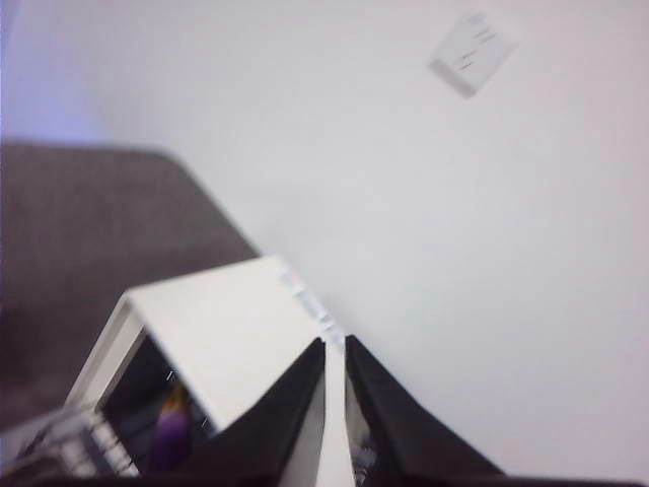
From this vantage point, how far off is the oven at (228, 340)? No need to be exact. Looks like 408 mm.
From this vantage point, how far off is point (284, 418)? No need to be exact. Looks like 80 mm.
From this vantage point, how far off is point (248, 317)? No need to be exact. Looks like 448 mm.
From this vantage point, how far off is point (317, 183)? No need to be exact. Looks like 796 mm.
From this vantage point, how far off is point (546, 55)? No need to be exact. Looks like 605 mm.
